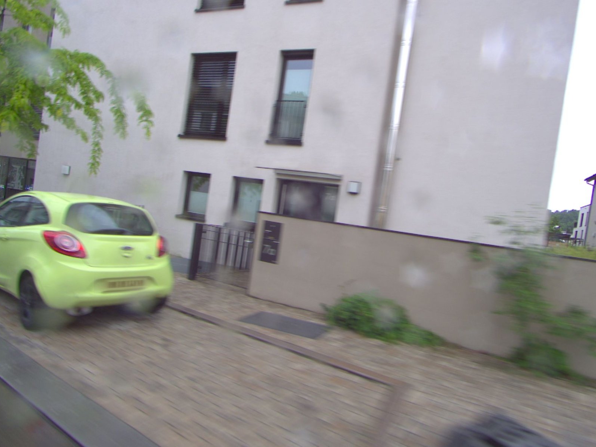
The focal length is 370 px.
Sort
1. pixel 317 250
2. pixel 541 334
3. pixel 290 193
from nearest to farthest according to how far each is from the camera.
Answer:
pixel 541 334, pixel 317 250, pixel 290 193

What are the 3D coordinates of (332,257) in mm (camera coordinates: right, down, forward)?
(567, 537, 5929)

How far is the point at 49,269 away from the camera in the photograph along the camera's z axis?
13.3 ft

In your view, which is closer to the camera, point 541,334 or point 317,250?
point 541,334

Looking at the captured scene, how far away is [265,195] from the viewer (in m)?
9.65

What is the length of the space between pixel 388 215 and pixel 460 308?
408 centimetres

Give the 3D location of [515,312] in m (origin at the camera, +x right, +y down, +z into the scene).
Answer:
(2.70, 1.06, 4.38)

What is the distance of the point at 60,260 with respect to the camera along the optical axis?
4.10 meters

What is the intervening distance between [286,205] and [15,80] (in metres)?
5.94

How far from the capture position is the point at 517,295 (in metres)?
4.14

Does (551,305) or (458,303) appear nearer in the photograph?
(551,305)

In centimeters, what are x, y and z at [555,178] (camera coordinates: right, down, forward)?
(536, -90, 737)

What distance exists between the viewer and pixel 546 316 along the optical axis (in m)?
4.02

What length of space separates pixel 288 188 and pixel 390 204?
2619mm

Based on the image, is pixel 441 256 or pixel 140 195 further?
pixel 140 195

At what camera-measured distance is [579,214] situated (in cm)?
6771

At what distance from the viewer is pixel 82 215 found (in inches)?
171

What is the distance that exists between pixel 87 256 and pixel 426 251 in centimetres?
427

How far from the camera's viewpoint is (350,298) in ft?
18.5

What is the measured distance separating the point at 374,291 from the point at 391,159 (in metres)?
4.01

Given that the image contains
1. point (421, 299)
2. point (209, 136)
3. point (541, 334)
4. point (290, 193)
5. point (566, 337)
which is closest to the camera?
point (566, 337)

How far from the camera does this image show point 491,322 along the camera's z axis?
15.3ft

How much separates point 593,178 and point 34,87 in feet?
114
